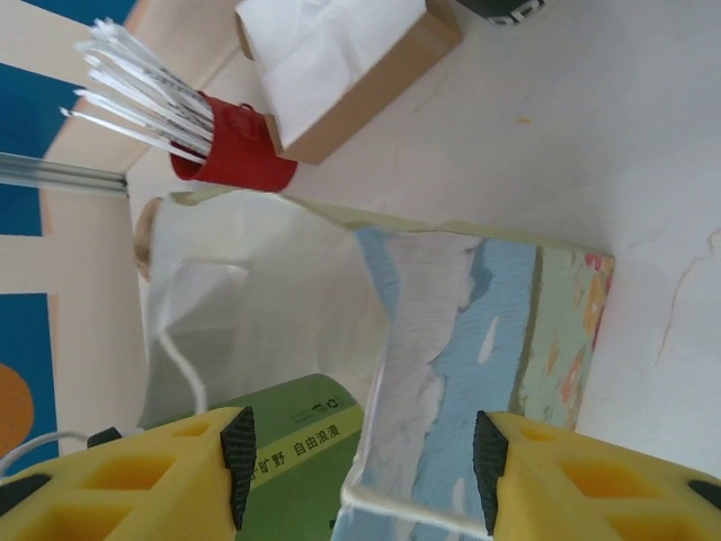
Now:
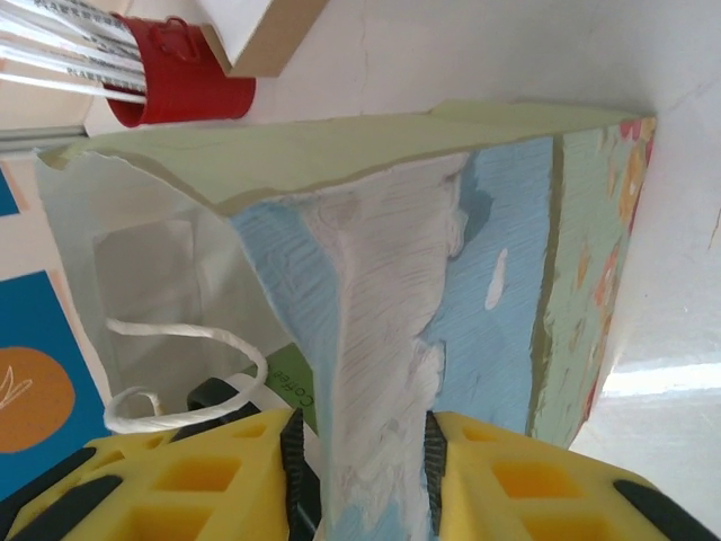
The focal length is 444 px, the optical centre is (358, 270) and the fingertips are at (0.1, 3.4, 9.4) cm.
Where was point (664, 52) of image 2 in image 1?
[621, 212]
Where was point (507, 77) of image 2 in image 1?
[502, 206]
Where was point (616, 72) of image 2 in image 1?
[586, 220]
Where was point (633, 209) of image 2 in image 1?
[596, 328]
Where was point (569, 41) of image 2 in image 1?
[552, 190]
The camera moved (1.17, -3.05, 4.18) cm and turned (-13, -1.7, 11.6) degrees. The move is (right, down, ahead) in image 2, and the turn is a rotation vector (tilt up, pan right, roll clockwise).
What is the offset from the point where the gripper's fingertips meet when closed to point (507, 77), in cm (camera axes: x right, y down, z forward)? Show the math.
Same point in image 1: (502, 206)
Lens distortion: too large to triangulate
Depth ≈ 28.8 cm
Right of the camera ≈ 9.8 cm
Down from the camera ≈ -12.7 cm
From the fingertips = (right, down, depth) − fingertips = (9.8, -12.7, 28.8) − (0.1, 3.4, 9.4) = (9.7, -16.1, 19.4) cm
Is that point where the fingertips would close? no
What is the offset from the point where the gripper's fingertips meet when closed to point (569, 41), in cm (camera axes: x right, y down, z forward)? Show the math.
Same point in image 1: (552, 190)
Lens distortion: too large to triangulate
Depth ≈ 25.8 cm
Right of the camera ≈ 12.4 cm
Down from the camera ≈ -13.5 cm
From the fingertips = (right, down, depth) − fingertips = (12.4, -13.5, 25.8) − (0.1, 3.4, 9.4) = (12.3, -16.9, 16.4) cm
Is that point where the fingertips would close? no
